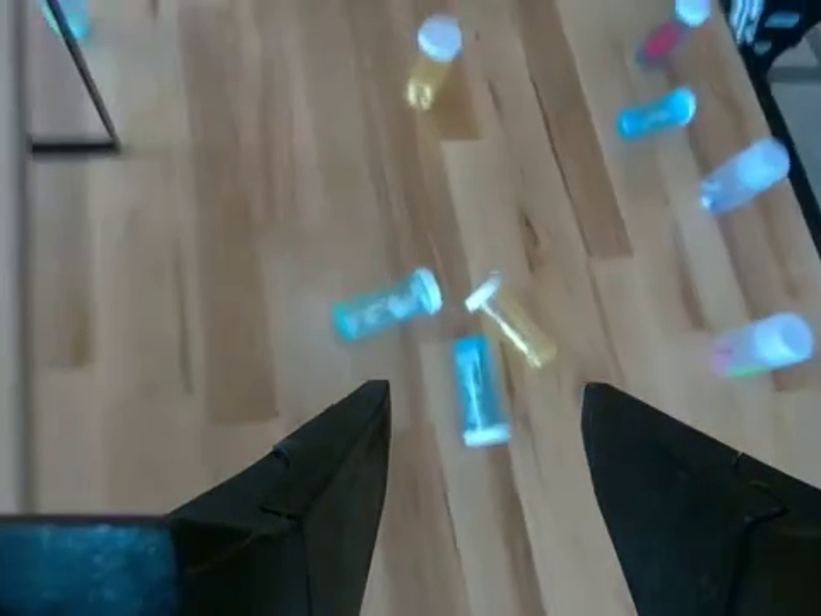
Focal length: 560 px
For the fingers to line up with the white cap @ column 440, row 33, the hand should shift 0.6 in to the left.
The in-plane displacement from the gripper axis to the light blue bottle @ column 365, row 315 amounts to 2.4 in to the left and 2.4 in down.
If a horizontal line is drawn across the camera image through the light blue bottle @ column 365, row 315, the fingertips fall below it.
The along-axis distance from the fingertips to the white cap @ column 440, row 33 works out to 11.3 in.
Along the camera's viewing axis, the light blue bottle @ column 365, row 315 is 13.1 in out.
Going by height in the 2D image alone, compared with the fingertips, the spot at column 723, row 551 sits lower.
